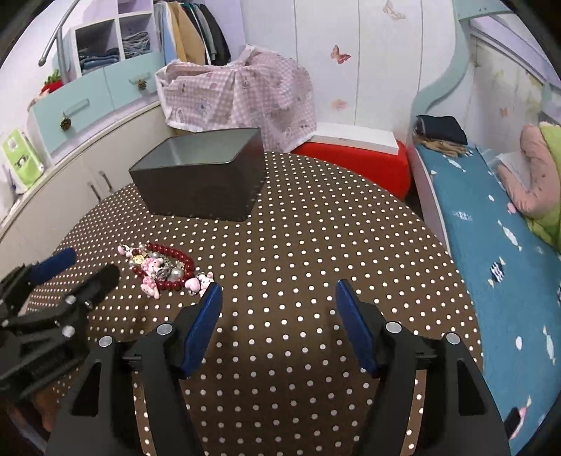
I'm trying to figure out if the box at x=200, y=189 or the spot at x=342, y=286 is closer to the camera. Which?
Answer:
spot at x=342, y=286
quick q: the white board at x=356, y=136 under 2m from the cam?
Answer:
Yes
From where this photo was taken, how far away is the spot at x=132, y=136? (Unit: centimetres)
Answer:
73.2
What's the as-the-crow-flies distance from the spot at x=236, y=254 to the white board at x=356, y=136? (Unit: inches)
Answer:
47.9
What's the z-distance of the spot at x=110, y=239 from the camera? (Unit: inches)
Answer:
8.9
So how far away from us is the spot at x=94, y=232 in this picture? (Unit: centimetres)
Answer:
24.2
